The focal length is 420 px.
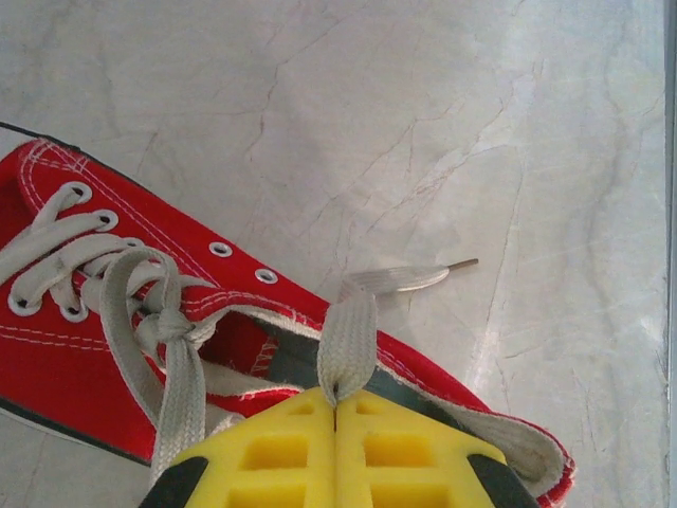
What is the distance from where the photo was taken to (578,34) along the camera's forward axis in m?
0.31

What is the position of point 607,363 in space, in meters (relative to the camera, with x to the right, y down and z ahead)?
(0.133, 0.052, 0.199)

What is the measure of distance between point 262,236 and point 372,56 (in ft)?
0.47

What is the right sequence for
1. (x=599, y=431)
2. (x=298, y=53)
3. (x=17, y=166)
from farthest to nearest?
(x=298, y=53) → (x=599, y=431) → (x=17, y=166)

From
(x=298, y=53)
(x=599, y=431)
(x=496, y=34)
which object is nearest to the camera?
(x=599, y=431)

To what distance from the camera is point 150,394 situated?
100mm

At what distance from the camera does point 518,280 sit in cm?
20.9

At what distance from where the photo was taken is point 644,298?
0.22m

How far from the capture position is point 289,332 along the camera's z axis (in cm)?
13.2

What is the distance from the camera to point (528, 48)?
29.2cm

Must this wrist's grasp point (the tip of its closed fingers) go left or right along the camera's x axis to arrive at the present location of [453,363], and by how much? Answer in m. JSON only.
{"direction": "right", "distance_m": 0.053}

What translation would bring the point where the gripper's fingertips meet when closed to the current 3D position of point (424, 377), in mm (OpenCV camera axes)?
(26, 0, 26)

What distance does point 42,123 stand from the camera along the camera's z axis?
7.79 inches

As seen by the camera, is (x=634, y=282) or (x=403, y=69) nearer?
(x=634, y=282)

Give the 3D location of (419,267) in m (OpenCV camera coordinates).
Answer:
(0.042, 0.006, 0.202)

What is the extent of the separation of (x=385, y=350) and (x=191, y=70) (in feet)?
0.63

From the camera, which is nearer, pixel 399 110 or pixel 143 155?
pixel 143 155

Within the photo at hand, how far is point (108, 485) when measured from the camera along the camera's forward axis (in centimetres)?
14.3

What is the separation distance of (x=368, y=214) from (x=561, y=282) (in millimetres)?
106

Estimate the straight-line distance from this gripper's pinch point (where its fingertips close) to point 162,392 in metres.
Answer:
0.04

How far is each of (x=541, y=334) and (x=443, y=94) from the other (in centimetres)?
15.2

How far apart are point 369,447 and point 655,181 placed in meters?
0.28

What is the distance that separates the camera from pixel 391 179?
0.727 ft

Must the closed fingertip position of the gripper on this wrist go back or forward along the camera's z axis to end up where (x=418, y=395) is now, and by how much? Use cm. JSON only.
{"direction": "forward", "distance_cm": 2.2}

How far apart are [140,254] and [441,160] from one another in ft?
0.57

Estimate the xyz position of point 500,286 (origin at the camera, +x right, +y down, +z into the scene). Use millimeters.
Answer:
(84, 15, 206)

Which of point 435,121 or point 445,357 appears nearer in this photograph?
point 445,357
